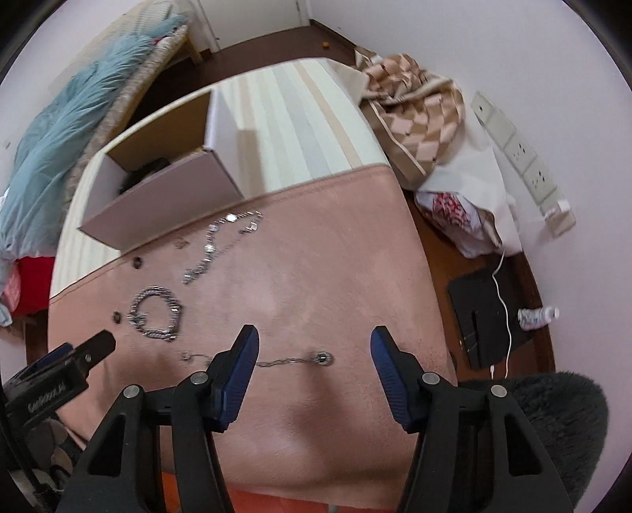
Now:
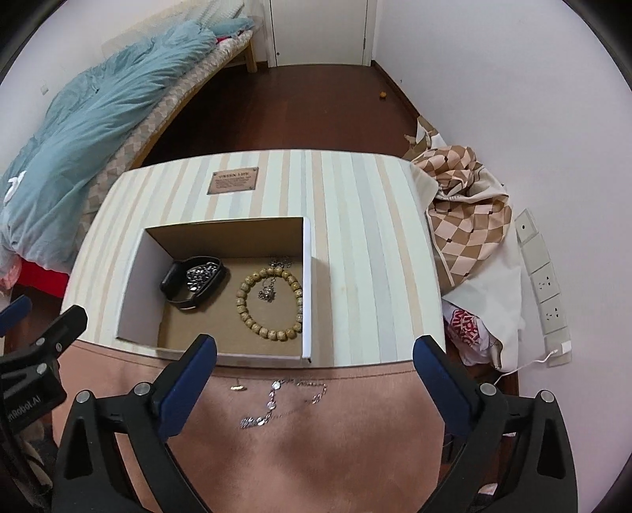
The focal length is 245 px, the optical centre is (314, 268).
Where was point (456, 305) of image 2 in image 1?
[433, 192]
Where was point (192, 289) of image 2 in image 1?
hidden
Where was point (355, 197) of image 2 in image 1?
[275, 87]
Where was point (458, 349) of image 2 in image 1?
[454, 240]
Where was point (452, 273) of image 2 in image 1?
[419, 160]
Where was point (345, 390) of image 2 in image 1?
[280, 212]
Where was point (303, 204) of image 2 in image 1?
[232, 104]
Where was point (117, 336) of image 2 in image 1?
[81, 226]
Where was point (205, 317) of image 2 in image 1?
hidden
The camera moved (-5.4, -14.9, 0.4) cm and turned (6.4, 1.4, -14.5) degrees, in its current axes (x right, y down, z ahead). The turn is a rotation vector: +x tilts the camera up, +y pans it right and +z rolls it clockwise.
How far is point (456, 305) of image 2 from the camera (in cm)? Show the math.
Match in image 1: (433, 192)
Lens distortion: too large to triangulate
Depth by eye ≈ 55.8 cm
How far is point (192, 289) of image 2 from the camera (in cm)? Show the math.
Match in image 1: hidden, so can't triangulate
Depth by eye ≈ 24.6 cm
